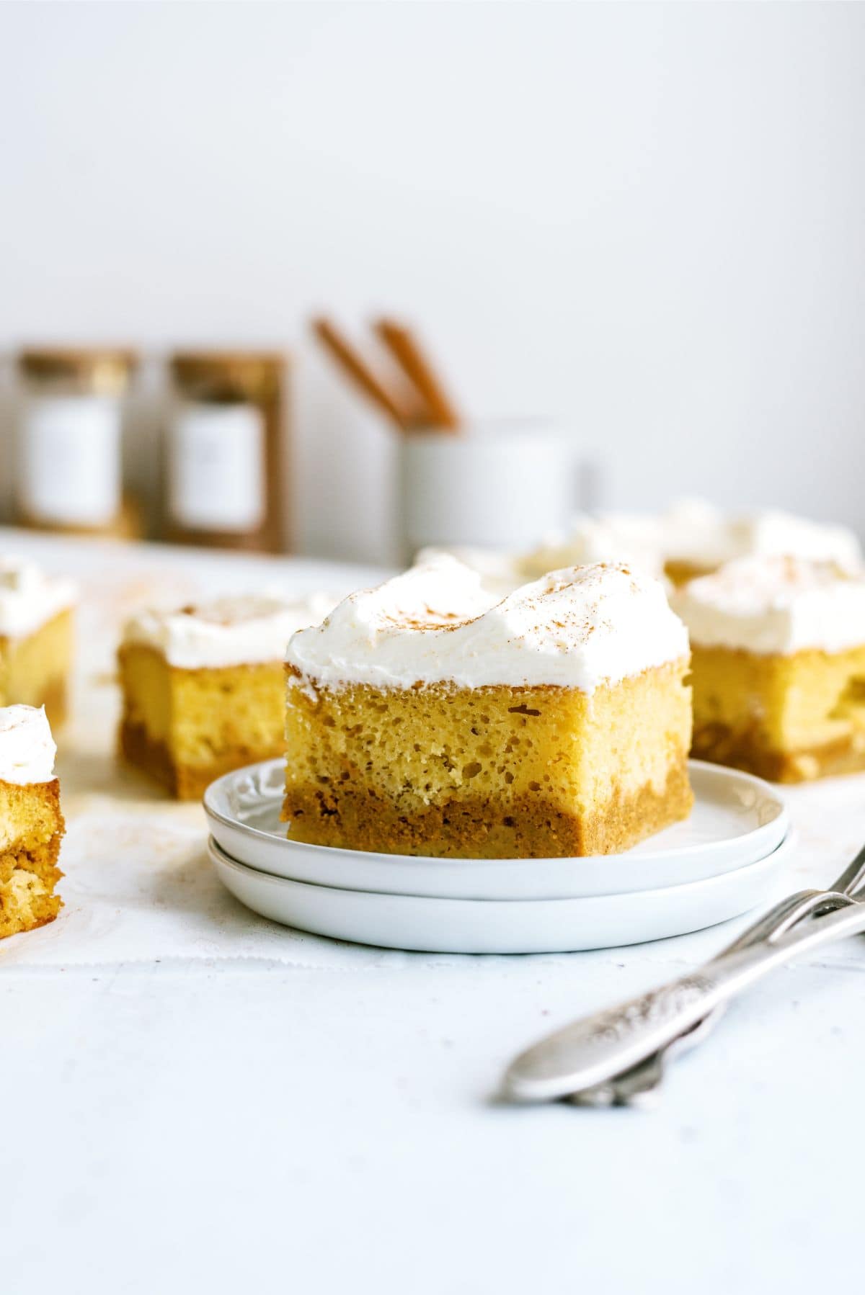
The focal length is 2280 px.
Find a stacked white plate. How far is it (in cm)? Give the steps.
Position in the image: (504, 890)
Edges: (219, 874), (780, 874)
Apparent span = 780 − 219 = 561 px
Real span ≈ 14.1 cm
Distance = focal length × real span / apparent span = 2280 × 14.1 / 561 = 57.3 cm
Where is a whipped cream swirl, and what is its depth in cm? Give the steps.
Position in the image: (493, 629)
Edges: (290, 641), (680, 621)
Apparent span = √((680 − 290)² + (641 − 621)²) = 391 px
Real span ≈ 10.4 cm
Distance = focal length × real span / apparent span = 2280 × 10.4 / 391 = 60.6 cm
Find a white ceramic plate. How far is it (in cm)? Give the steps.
Position in the image: (650, 864)
Edges: (219, 843), (785, 833)
Apparent span = √((785 − 219)² + (843 − 833)²) = 566 px
Real span ≈ 14.4 cm
Distance = focal length × real span / apparent span = 2280 × 14.4 / 566 = 58.0 cm
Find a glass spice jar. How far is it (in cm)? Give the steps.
Position in the image: (227, 449)
Edges: (225, 545), (227, 351)
Apparent span = √((227 − 225)² + (545 − 351)²) = 194 px
Real span ≈ 10.4 cm
Distance = focal length × real span / apparent span = 2280 × 10.4 / 194 = 122.2 cm
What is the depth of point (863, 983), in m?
0.562
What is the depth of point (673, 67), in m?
1.257
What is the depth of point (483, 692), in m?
0.597
